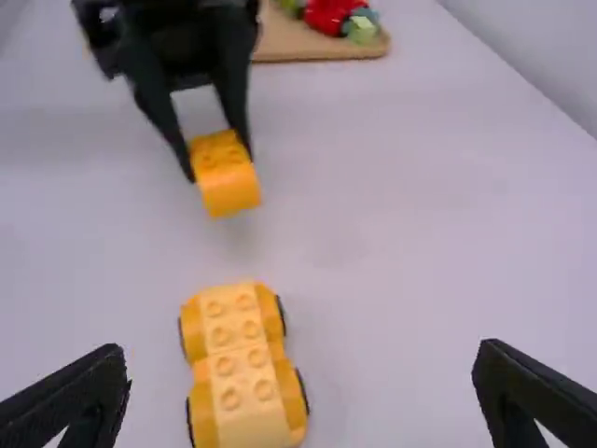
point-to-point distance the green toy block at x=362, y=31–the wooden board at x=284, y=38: 103 mm
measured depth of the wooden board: 484 mm
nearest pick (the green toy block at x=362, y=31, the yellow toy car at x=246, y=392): The yellow toy car
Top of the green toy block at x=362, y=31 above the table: 34 mm
